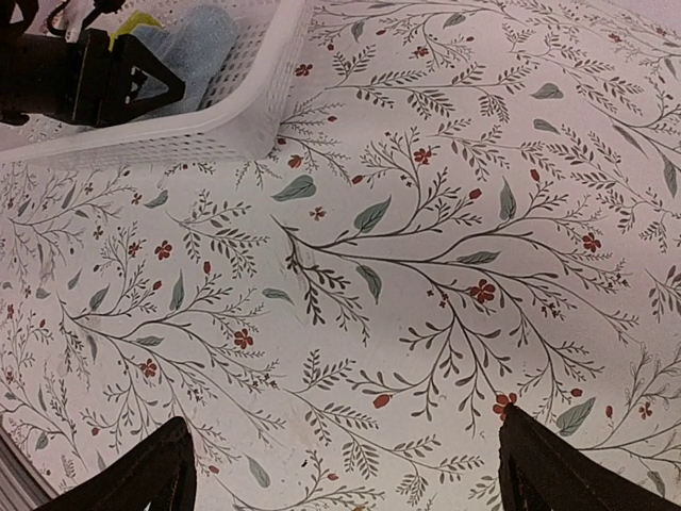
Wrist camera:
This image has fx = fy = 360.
Relative to the gripper's fingertips, the basket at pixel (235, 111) is positioned 2.1 in left, 3.2 in up and 4.7 in forward.
Relative to the camera, the blue towel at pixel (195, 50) sits at a depth of 11.8 in.
To line the gripper up with the blue towel, it needs to move 5.7 in left.
